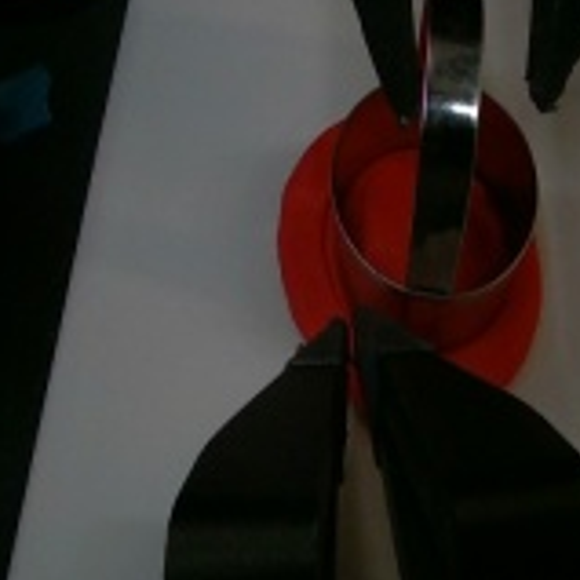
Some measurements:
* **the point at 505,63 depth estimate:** 19 centimeters
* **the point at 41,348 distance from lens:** 18 centimeters
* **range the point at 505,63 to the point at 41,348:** 17 centimeters
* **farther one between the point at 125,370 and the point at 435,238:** the point at 125,370
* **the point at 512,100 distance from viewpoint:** 19 centimeters
